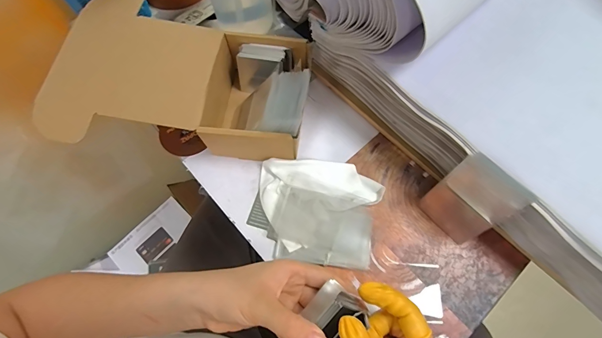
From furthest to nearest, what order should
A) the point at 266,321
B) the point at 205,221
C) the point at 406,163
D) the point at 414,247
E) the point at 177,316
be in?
the point at 205,221, the point at 406,163, the point at 414,247, the point at 177,316, the point at 266,321

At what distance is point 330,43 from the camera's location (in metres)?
0.340

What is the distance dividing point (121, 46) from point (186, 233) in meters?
0.397

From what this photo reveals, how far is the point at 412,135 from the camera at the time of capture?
1.081ft

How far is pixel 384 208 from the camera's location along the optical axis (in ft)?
1.116

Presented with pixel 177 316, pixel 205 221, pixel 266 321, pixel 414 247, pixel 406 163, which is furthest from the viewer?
pixel 205 221

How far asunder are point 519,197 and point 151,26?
1.296 ft

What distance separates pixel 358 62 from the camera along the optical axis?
324 millimetres

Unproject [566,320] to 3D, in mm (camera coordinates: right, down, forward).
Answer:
(799, 456, 964)

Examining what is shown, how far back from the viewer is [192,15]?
0.436 meters

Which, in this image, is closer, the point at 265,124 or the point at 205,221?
the point at 265,124

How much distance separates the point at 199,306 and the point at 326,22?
0.286m

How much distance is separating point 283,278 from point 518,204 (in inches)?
8.11

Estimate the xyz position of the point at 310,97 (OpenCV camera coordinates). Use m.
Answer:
(0.011, -0.087, 0.389)

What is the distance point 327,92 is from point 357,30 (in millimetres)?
105

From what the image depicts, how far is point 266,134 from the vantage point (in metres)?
0.311

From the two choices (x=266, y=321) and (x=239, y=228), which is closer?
(x=266, y=321)

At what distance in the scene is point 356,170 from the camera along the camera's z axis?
0.352 metres

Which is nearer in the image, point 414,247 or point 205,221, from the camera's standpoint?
point 414,247

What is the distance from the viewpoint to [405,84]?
11.80 inches

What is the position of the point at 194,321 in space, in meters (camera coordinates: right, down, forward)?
(-0.091, 0.132, 0.281)

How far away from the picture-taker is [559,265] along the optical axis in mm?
289

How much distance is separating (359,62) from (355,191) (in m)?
0.132
